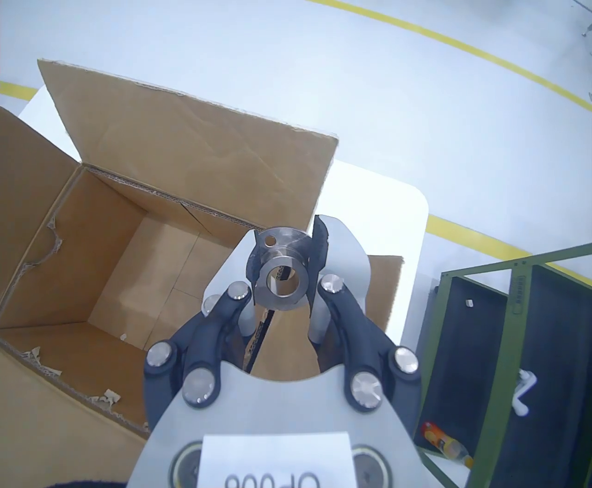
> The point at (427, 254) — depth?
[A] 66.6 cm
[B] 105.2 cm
[B]
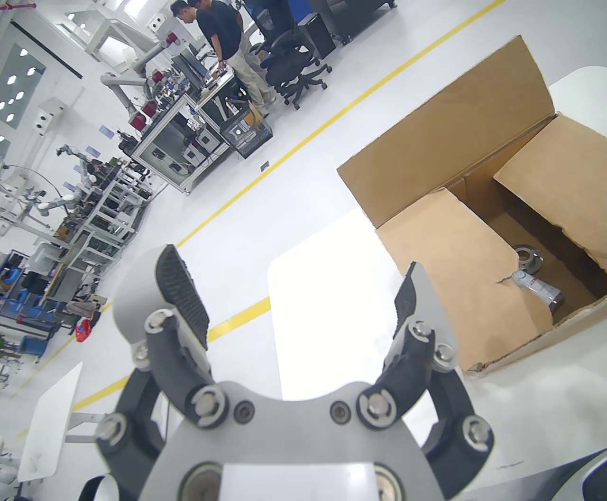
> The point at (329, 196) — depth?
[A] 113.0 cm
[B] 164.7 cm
[B]
